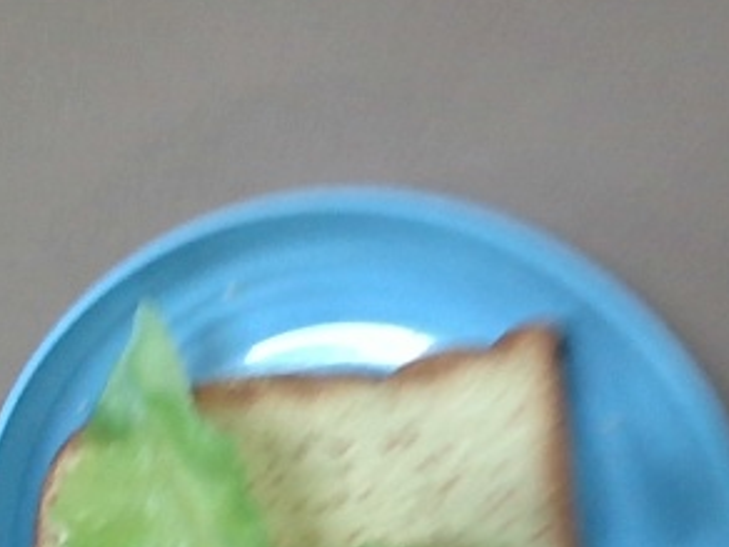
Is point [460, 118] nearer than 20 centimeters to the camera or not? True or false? False.
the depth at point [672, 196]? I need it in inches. Maybe 9.4 inches.
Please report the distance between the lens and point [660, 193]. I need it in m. Estimated at 0.240 meters.
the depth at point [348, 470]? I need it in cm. The depth is 22.7 centimeters.
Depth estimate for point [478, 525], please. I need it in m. Close to 0.219 meters.
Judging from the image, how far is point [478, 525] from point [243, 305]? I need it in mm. Looks like 81 millimeters.
